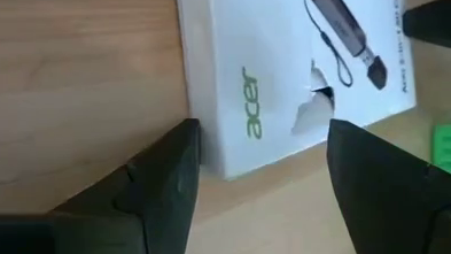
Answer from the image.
**Question:** Report the horizontal and vertical correction that brings the gripper in line with the white box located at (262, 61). Measure in centimetres. No need to be exact.
**Answer:** 0 left, 2 up

